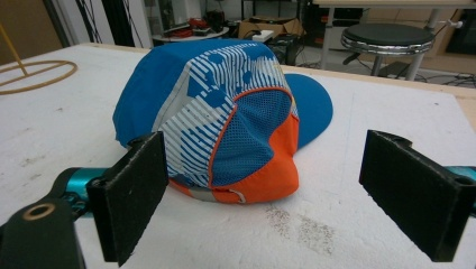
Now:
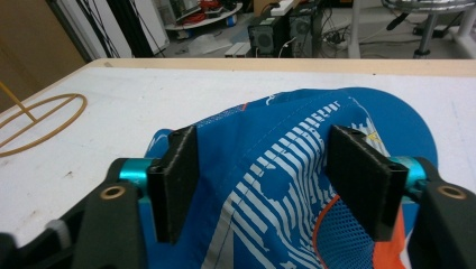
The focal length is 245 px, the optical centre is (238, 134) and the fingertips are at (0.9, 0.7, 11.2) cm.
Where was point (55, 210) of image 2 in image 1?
[47, 128]
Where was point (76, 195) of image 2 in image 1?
[66, 122]
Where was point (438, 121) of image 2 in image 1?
[341, 101]
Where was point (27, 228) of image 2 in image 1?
[21, 136]
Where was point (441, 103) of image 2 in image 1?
[347, 93]
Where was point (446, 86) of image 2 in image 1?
[353, 85]
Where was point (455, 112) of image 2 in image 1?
[353, 98]
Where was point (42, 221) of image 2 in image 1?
[35, 133]
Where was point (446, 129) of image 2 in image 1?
[343, 105]
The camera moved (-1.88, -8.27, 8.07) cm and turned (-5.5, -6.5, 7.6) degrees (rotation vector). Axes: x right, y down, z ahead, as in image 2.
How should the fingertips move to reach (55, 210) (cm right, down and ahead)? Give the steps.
Same point in image 1: (47, 128)
Lens distortion: small
With the camera's turn undone = (47, 128) rotated by (5.5, 6.5, -7.6) degrees = (87, 128)
Shift in y = 128 - 210 = -82 px
Pixels from centre = 128 - 134 = -6 px
Depth = (focal length * move down - pixels from centre * move ahead) / shift = (245 * (-8.27) - (-6) * 8.07) / (-82) = (-2026.15 - (-48.42)) / (-82) = -1977.73 / (-82) = 24.1 cm
Right of the camera ~ -18.2 cm
Down from the camera ~ 7.6 cm
Offset = (right, down, depth) - fingertips = (-18.2, 7.6, 24.1) - (0.9, 0.7, 11.2) = (-19.1, 6.9, 12.9) cm
Between the fingers? no
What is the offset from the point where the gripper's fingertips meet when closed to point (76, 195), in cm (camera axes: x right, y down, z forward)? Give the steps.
Same point in image 1: (66, 122)
Lens distortion: small
With the camera's turn undone = (66, 122) rotated by (5.5, 6.5, -7.6) degrees = (102, 120)
Shift in y = 120 - 195 = -75 px
Pixels from centre = 120 - 134 = -14 px
Depth = (focal length * move down - pixels from centre * move ahead) / shift = (245 * (-8.27) - (-14) * 8.07) / (-75) = (-2026.15 - (-112.98)) / (-75) = -1913.17 / (-75) = 25.5 cm
Right of the camera = (x - centre x) * depth / focal length = (76 - 238) * 25.5 / 245 = -16.9 cm
Down from the camera = (y - centre y) * depth / focal length = (195 - 134) * 25.5 / 245 = 6.3 cm
Offset = (right, down, depth) - fingertips = (-16.9, 6.3, 25.5) - (0.9, 0.7, 11.2) = (-17.8, 5.6, 14.3) cm
Between the fingers? no
